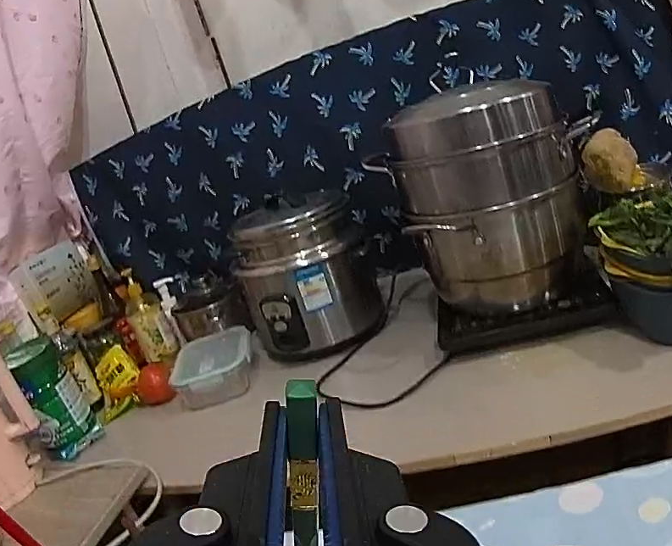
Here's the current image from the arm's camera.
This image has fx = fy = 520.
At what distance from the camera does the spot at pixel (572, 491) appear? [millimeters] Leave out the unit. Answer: 488
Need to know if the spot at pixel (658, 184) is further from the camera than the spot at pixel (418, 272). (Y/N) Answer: N
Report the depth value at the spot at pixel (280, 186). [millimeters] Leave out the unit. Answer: 1136
